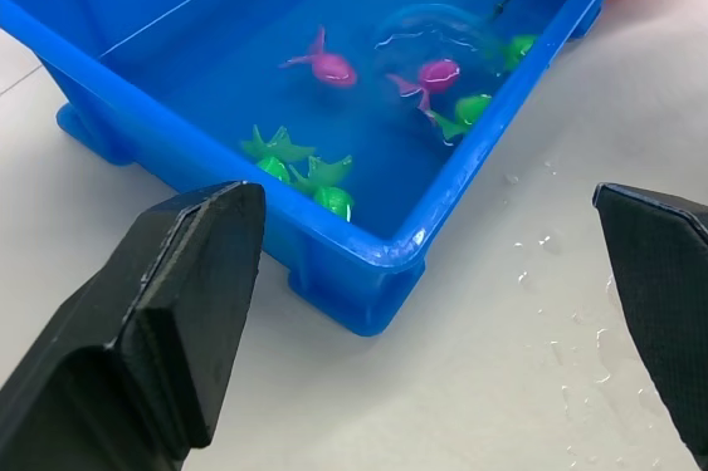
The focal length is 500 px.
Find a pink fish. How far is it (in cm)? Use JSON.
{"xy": [436, 77], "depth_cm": 25.6}
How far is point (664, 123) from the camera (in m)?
0.290
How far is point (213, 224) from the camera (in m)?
0.070
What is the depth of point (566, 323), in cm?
22.2
